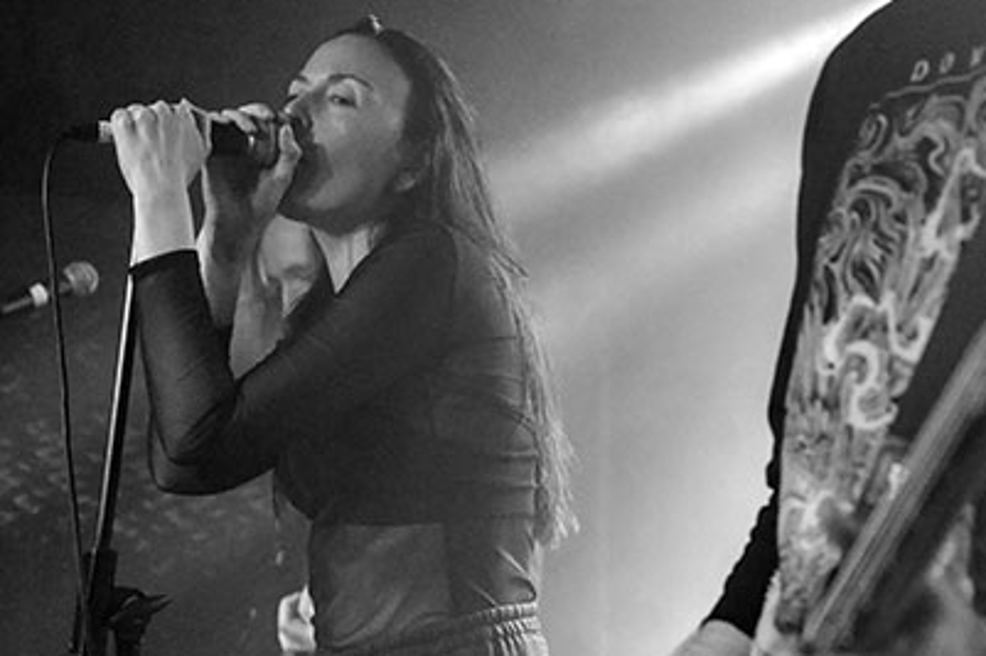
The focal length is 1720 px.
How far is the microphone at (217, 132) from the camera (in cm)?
162.0
